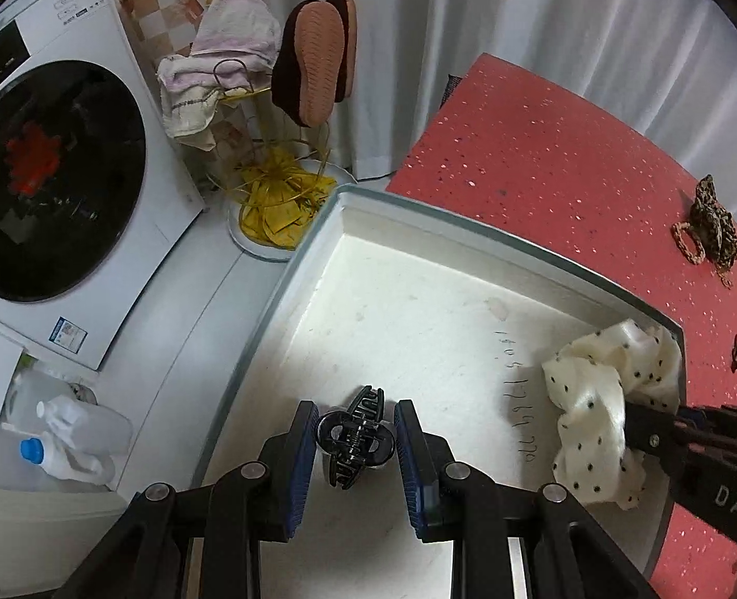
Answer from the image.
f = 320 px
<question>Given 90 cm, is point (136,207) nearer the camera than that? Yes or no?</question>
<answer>yes</answer>
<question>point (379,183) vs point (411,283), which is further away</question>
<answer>point (379,183)</answer>
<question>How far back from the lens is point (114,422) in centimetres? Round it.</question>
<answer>approx. 57 cm</answer>
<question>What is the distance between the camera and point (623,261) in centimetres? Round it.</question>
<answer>approx. 18 cm</answer>
